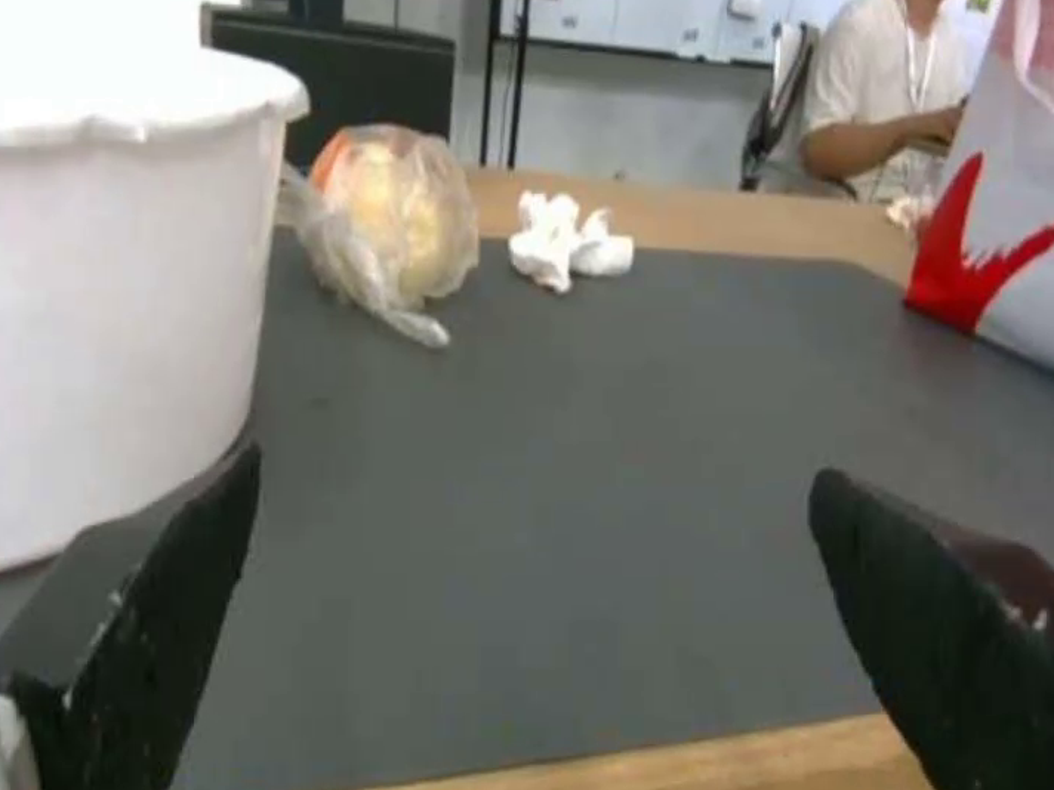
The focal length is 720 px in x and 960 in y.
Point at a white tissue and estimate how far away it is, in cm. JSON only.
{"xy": [549, 247], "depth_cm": 44.2}
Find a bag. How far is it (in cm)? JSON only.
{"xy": [1053, 250], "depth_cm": 41.0}
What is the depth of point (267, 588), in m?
0.20
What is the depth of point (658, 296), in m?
0.46
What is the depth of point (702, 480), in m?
0.28
